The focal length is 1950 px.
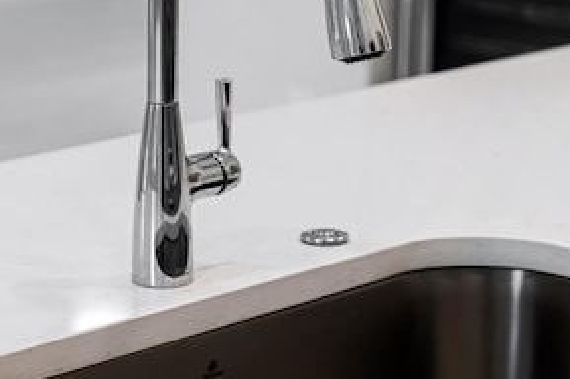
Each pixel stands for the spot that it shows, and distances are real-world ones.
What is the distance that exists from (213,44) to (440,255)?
2564 millimetres

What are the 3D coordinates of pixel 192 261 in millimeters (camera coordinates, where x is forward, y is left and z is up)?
(1686, 80, -62)

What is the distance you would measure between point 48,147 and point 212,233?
7.07ft

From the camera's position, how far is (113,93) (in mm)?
4056

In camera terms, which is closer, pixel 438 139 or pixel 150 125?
pixel 150 125

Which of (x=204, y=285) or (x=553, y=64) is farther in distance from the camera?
(x=553, y=64)

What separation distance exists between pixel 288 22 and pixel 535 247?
8.51ft

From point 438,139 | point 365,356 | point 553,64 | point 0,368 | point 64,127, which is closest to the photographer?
point 0,368

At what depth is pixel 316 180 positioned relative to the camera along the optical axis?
2017 mm

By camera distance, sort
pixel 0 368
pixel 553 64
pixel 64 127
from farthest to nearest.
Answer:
pixel 64 127 > pixel 553 64 > pixel 0 368

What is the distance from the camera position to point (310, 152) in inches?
83.7

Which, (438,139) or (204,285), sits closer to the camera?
(204,285)

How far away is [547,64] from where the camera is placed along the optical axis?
2593 millimetres

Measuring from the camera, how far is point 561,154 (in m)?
2.13

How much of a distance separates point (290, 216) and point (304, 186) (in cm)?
11

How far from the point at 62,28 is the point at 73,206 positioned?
2009mm

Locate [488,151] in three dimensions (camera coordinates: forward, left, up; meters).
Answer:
(2.14, -0.22, 0.04)

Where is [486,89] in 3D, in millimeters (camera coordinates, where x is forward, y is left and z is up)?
(2441, -252, 125)

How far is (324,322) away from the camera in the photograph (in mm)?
1763

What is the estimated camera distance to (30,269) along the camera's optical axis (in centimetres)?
172

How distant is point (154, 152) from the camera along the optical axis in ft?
5.37

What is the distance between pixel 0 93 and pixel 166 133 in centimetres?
221

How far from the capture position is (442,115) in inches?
90.7
